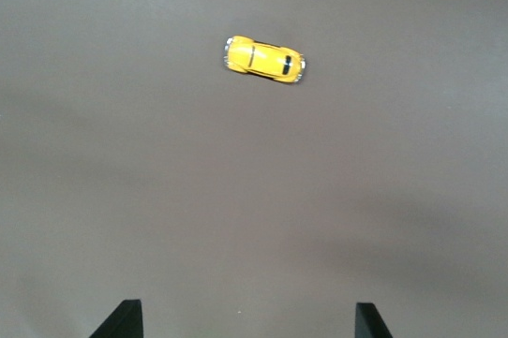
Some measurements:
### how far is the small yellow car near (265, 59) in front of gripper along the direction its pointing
14.0 in

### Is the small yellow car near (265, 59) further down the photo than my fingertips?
no

